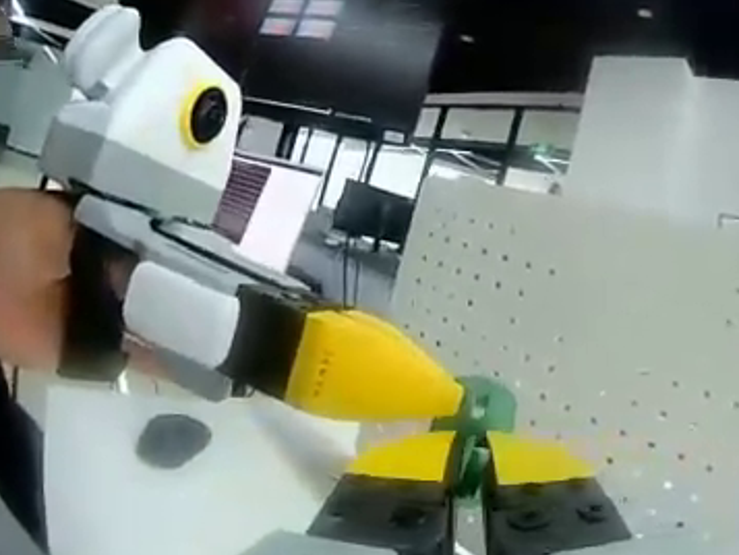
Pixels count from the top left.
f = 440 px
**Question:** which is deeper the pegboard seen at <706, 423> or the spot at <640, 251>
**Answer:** Comparing the spot at <640, 251> and the pegboard seen at <706, 423>, the more distant object is the spot at <640, 251>.

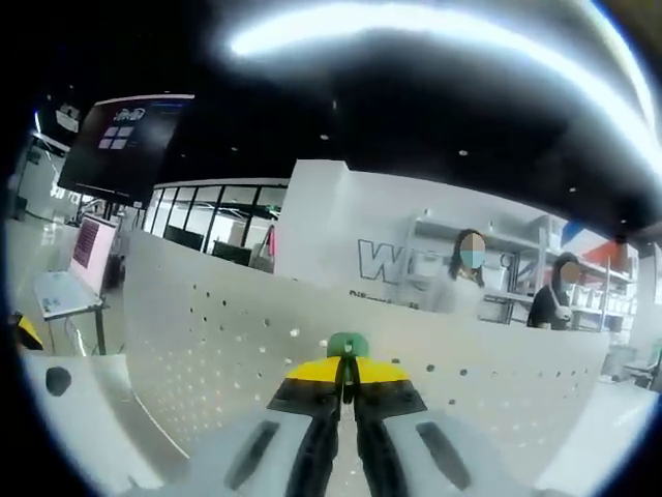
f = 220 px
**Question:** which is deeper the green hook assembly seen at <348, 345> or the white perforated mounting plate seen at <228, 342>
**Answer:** Comparing the white perforated mounting plate seen at <228, 342> and the green hook assembly seen at <348, 345>, the more distant object is the white perforated mounting plate.

